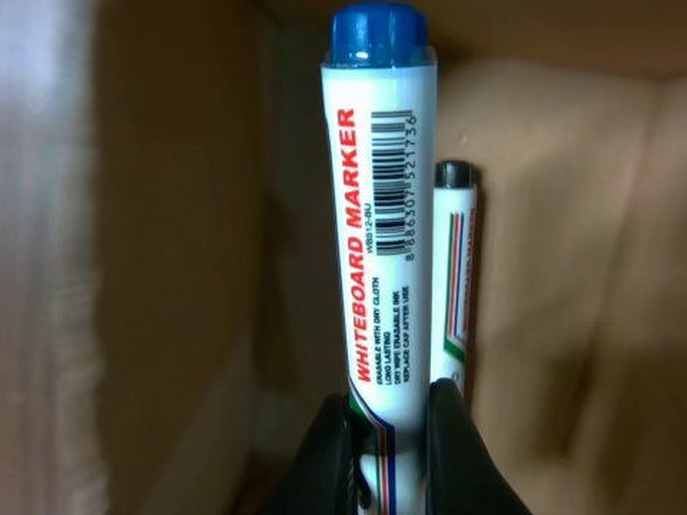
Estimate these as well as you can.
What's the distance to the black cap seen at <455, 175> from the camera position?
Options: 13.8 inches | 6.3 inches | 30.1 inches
6.3 inches
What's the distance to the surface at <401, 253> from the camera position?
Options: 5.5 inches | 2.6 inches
2.6 inches
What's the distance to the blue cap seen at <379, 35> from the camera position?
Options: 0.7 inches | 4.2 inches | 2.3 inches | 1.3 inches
2.3 inches
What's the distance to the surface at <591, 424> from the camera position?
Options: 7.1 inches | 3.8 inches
7.1 inches
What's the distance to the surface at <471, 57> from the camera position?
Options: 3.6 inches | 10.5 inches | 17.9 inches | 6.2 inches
6.2 inches
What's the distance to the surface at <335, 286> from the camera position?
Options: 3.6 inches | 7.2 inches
7.2 inches
